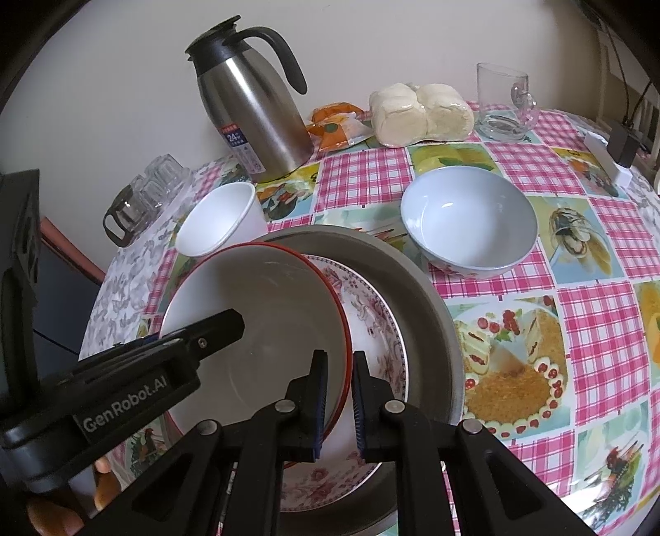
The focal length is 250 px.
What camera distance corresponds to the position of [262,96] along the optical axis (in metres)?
0.265

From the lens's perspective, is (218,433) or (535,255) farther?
(535,255)

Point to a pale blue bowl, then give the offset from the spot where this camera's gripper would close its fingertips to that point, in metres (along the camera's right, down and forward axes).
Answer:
(470, 223), offset (0.126, -0.099, 0.077)

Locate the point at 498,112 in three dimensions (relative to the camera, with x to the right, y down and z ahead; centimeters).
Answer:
(23.9, -25.9, 24.1)

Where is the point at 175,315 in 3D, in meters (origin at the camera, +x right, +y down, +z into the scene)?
(-0.097, 0.015, 0.132)

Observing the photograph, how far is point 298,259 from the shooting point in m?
0.119

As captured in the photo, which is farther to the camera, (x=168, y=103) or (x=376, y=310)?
(x=168, y=103)

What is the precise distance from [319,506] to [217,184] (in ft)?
1.724

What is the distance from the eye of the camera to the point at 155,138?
0.462 metres

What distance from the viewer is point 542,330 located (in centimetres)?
15.6

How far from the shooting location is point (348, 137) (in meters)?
0.330

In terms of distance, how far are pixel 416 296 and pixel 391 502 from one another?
0.392 feet

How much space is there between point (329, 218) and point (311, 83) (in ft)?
1.147

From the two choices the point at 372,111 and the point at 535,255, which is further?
the point at 372,111

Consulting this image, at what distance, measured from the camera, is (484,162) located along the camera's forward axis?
0.256 m

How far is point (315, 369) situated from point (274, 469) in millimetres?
52

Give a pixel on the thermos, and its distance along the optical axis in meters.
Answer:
[252, 107], 0.269 meters

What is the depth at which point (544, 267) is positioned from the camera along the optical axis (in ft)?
0.582

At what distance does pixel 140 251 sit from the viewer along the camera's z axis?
0.443 m
